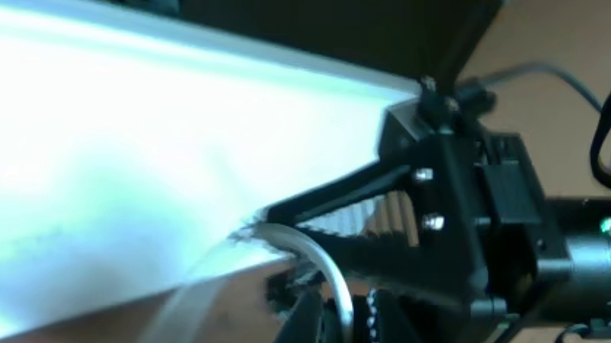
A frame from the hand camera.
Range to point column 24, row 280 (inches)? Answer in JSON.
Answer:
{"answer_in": 20.7}
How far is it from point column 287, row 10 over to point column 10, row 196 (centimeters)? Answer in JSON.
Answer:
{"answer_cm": 84.8}
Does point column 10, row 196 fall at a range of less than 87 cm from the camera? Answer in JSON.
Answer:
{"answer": true}
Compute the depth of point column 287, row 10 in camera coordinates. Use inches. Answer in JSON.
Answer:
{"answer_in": 45.5}
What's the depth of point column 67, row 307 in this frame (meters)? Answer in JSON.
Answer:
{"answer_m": 0.595}
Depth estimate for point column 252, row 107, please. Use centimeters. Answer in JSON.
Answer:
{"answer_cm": 58.7}
